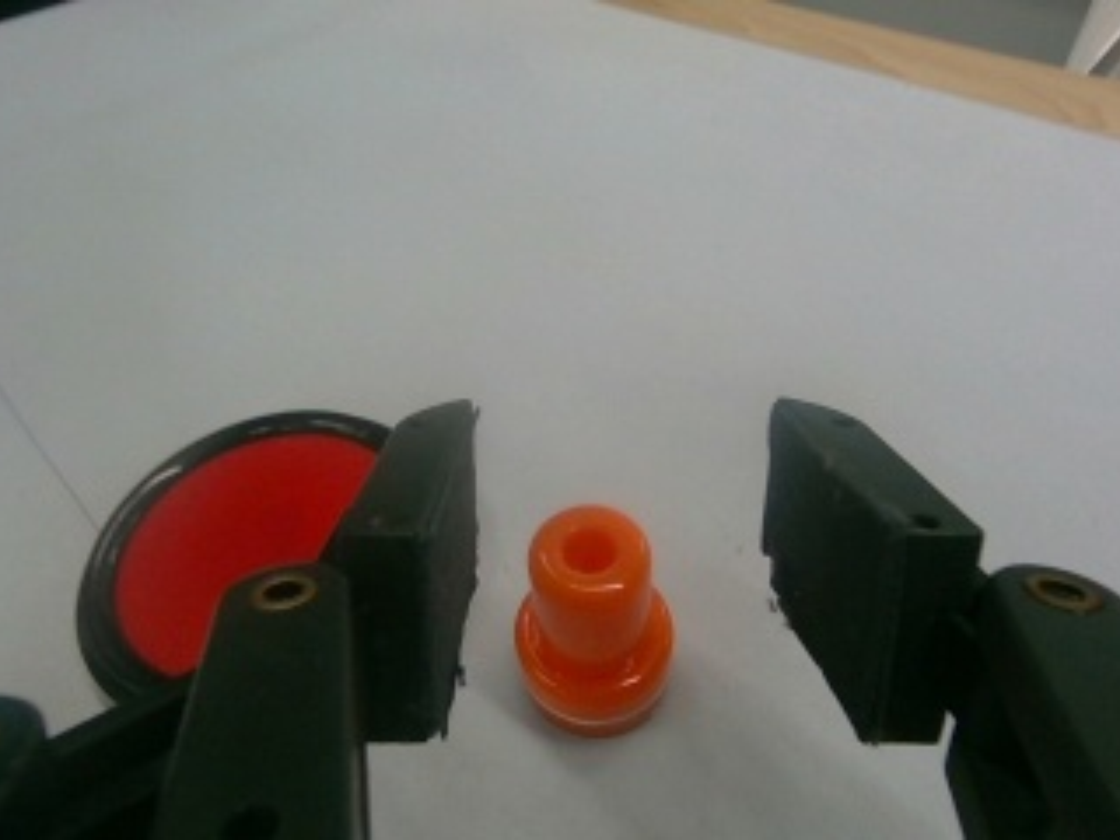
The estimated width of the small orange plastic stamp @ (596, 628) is 2.5 cm.
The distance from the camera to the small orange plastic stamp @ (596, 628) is 11.2 cm.
